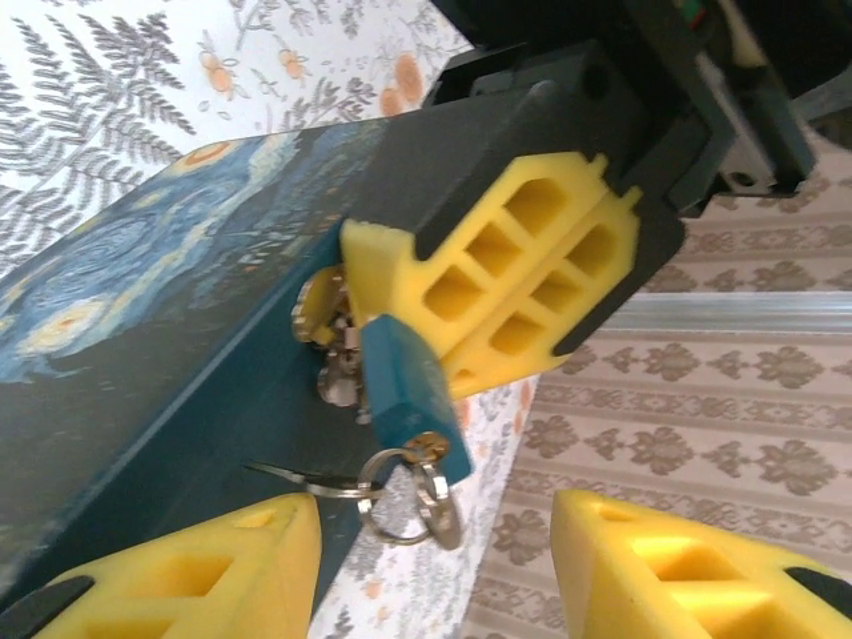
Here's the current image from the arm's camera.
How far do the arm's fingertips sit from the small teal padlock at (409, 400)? ~2.5 cm
